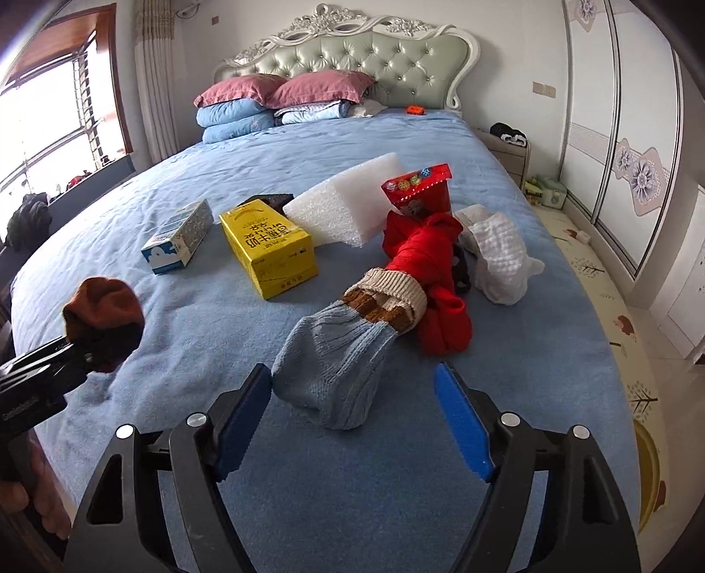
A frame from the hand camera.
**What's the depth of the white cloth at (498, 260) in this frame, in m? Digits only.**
0.151

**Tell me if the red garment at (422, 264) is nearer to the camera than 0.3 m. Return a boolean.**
True

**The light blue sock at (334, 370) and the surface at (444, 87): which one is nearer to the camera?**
light blue sock at (334, 370)

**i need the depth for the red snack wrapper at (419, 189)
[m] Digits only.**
0.161

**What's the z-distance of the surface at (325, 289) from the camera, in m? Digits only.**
0.201

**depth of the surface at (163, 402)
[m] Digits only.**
0.132

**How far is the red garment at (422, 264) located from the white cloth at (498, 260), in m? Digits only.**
0.054

